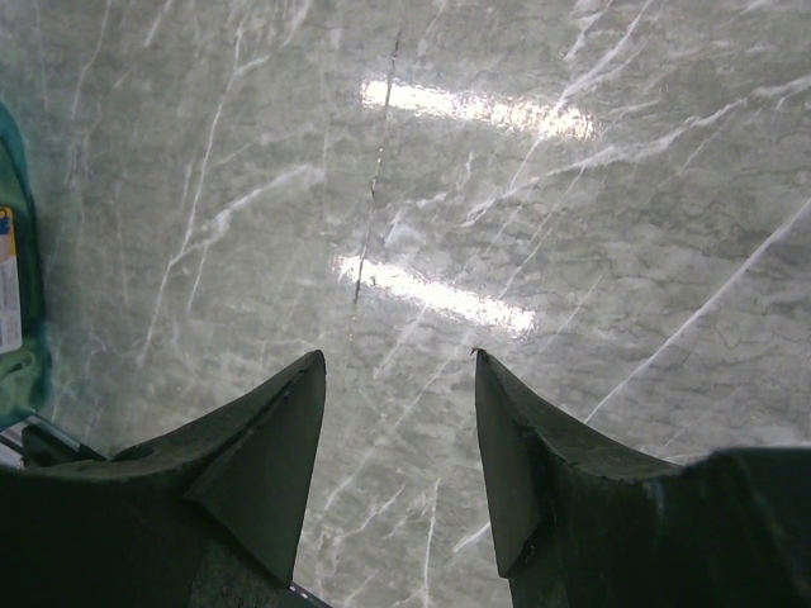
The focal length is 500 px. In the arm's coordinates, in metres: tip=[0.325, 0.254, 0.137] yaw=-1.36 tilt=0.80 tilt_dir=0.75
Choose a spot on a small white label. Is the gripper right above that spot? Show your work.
Small white label: at (9, 279)
Where the gripper would land: (518, 293)
Error right in the picture ~ -0.427 m
Error up in the picture ~ -0.020 m, ignoring height (the point only appears above the landing spot because of the viewpoint)
Picture right, in the arm's axes = (cos(yaw), sin(yaw)) = (cos(-1.36), sin(-1.36)) = (0.209, -0.978)
Picture up, in the arm's axes = (-sin(yaw), cos(yaw)) = (0.978, 0.209)
Move = error right * picture right + error up * picture up = -0.427 * (0.209, -0.978) + (-0.020) * (0.978, 0.209) = (-0.109, 0.413) m
New position = tip + move = (0.325, 0.254) + (-0.109, 0.413) = (0.216, 0.667) m
Distance to move = sqrt((-0.109)**2 + 0.413**2) = 0.427 m
Lined up (within 0.02 m)? 0.427 >= 0.02, so no
